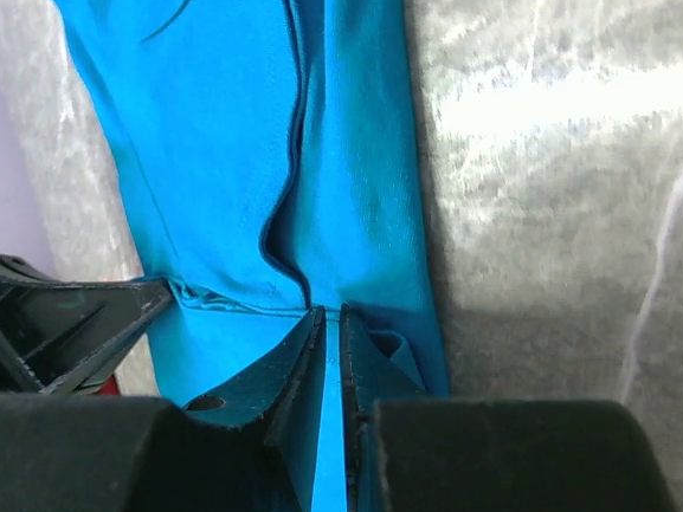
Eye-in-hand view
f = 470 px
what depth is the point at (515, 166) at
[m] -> I'd say 0.097 meters.
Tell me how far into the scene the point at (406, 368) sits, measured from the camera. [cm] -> About 12.1 centimeters.
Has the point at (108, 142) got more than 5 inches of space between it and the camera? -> yep
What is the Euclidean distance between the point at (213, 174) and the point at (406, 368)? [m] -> I'd say 0.107 meters.
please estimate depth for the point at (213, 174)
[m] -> I'd estimate 0.180 meters.
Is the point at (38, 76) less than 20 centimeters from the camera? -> nope
